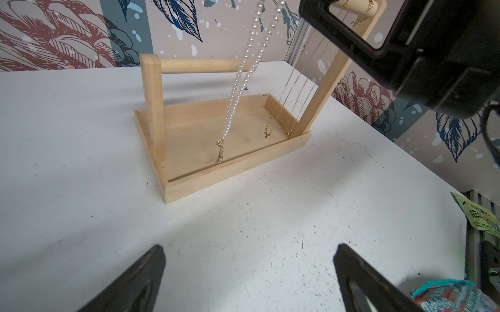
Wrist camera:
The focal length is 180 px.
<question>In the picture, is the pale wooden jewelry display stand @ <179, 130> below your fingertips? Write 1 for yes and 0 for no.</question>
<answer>0</answer>
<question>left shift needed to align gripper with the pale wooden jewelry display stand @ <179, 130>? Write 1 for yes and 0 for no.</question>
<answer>1</answer>
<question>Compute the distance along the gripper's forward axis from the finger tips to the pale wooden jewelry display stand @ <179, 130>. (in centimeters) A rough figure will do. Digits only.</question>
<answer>25</answer>
